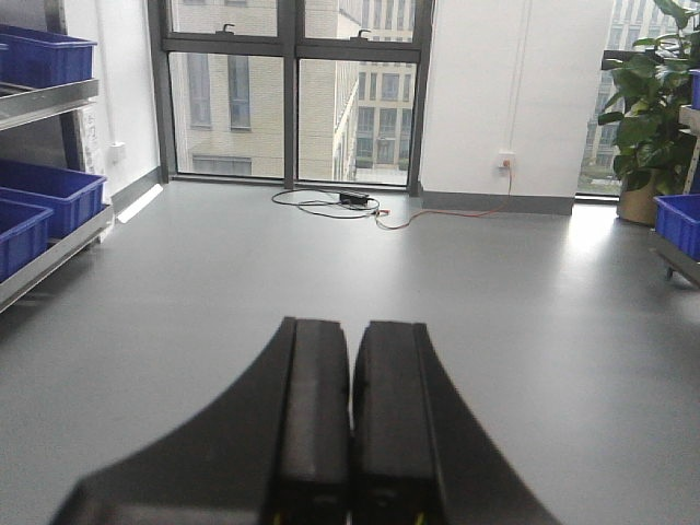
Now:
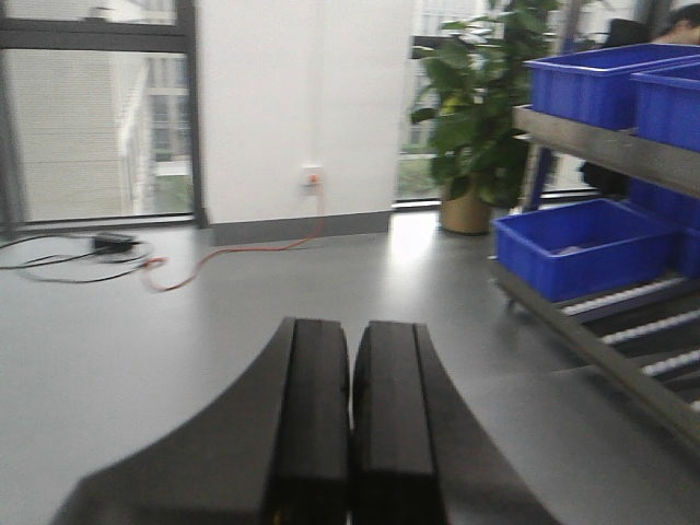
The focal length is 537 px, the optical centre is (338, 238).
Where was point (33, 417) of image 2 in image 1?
[123, 348]
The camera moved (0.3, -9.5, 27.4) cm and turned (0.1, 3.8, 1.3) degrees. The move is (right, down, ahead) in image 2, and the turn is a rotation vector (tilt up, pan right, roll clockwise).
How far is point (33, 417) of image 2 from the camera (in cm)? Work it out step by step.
Same point in image 1: (123, 348)
Lens distortion: small
Corrected for the turn = (123, 348) rotated by (-0.1, -3.8, -1.3) degrees = (83, 358)
Shift in y = 358 − 417 = -59 px
Pixels from centre = 358 − 238 = 120 px
Depth = (focal length × move down − pixels from centre × move ahead) ÷ shift = (537 × (-9.5) − 120 × 27.4) ÷ (-59) = (-5101.5 − 3288) ÷ (-59) = -8389.5 ÷ (-59) = 142.2 cm
